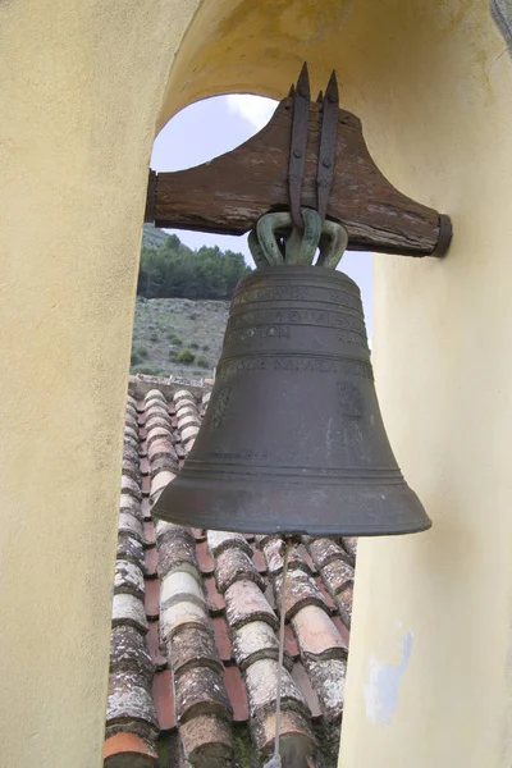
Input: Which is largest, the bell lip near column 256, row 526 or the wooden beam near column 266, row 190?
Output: The bigger of the two, the bell lip near column 256, row 526 or the wooden beam near column 266, row 190, is the wooden beam.
